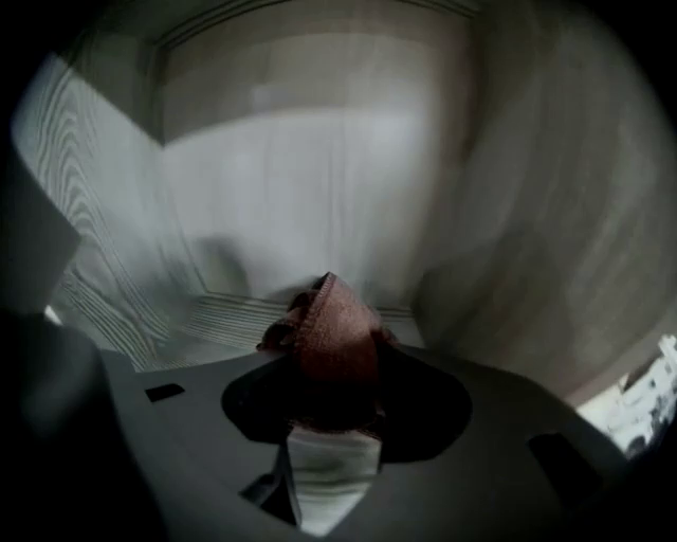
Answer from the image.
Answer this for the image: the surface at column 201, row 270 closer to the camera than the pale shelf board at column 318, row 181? No
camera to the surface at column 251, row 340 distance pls The depth is 128 mm.
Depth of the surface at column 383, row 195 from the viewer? I'd estimate 102 mm.
